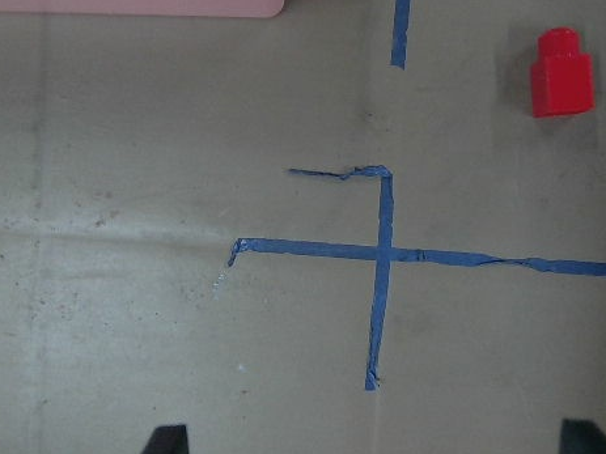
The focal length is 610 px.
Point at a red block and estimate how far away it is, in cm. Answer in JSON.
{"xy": [563, 72], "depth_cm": 40.3}
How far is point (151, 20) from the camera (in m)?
0.433
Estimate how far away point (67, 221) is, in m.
0.442
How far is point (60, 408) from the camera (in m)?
0.451
